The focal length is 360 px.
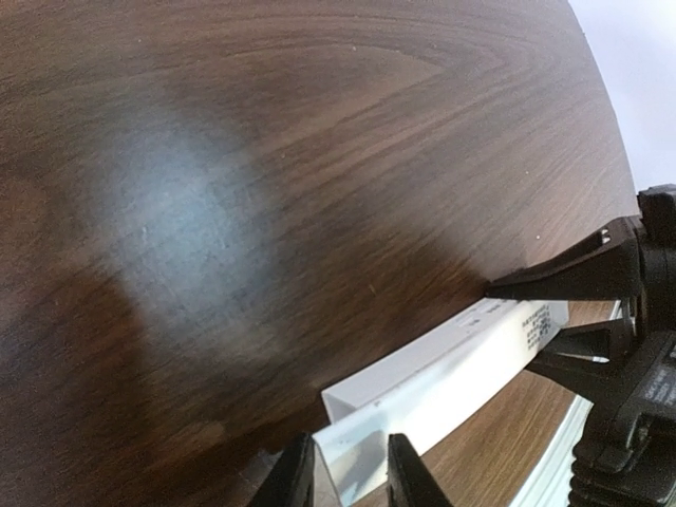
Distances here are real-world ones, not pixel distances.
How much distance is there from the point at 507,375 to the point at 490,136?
12.9 cm

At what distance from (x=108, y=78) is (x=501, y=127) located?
0.200m

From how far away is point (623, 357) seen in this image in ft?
0.406

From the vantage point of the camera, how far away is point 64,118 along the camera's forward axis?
0.073 meters

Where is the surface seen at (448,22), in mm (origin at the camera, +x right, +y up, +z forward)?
(60, 143, 172)

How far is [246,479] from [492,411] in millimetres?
135

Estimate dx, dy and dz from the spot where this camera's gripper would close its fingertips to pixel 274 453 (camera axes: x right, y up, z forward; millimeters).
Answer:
(-25, -9, 11)

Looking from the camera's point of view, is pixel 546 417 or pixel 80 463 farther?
pixel 546 417

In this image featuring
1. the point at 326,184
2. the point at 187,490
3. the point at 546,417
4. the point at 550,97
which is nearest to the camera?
the point at 187,490

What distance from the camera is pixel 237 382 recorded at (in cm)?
10.0

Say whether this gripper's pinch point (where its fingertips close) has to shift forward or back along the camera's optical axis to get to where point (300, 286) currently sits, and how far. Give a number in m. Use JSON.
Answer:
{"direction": "forward", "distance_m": 0.020}

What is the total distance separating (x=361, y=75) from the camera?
13.3 centimetres

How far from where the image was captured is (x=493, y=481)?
0.577 feet

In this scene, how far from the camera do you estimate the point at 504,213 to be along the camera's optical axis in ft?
0.603

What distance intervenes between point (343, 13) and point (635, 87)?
58.4 centimetres

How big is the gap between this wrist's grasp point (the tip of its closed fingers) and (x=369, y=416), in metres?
0.011

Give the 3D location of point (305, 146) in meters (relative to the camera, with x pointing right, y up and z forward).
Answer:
(-0.014, 0.040, 0.117)

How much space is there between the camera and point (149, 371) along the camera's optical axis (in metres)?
0.086

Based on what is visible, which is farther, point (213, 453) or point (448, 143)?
point (448, 143)

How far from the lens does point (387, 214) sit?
0.444 ft

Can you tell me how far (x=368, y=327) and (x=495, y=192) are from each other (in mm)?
110

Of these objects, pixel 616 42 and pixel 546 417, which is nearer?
pixel 546 417

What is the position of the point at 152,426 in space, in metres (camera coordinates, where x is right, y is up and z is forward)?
(-0.056, -0.046, 0.084)

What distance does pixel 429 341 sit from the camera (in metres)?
0.135

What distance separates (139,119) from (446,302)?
0.137 meters

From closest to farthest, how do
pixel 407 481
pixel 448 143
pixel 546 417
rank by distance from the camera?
pixel 407 481 → pixel 448 143 → pixel 546 417

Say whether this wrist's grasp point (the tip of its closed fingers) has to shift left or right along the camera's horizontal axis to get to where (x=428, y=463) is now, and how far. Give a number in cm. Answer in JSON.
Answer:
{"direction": "right", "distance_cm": 3.6}
